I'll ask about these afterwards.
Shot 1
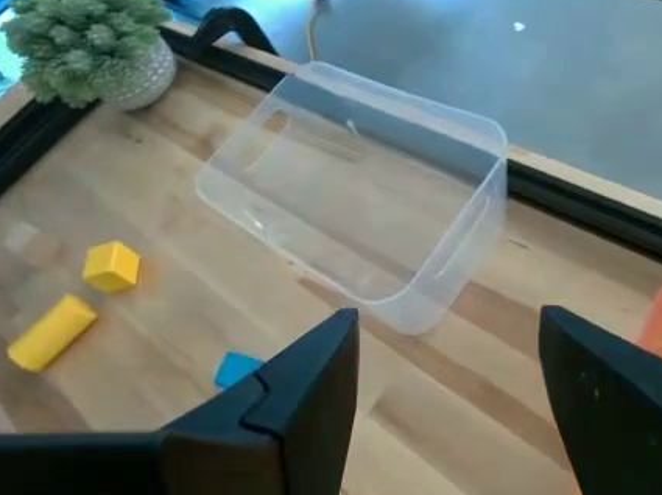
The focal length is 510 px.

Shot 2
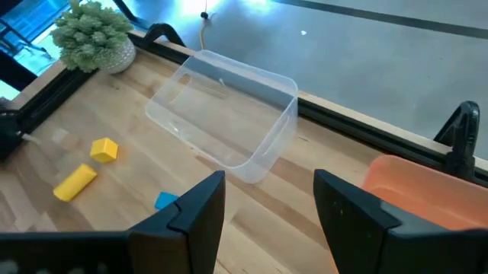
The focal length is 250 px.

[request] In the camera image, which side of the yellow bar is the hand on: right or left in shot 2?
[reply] Right.
